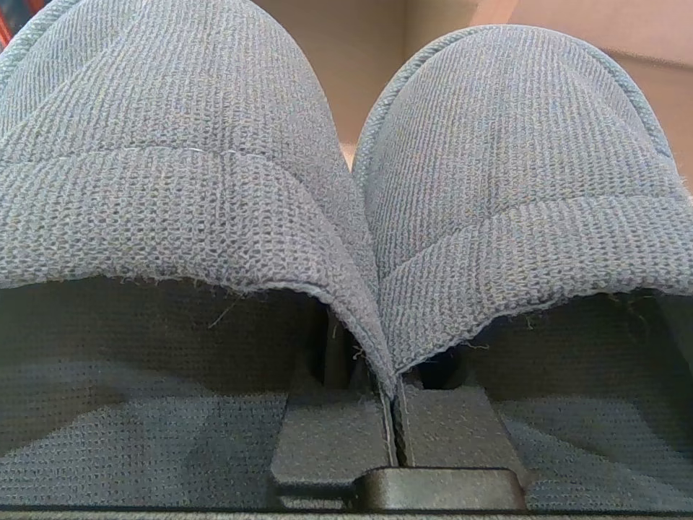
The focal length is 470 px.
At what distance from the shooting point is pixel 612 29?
1.055m

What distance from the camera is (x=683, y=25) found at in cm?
103.5

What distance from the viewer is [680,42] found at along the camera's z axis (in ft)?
3.506

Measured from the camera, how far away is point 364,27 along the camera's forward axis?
879 mm
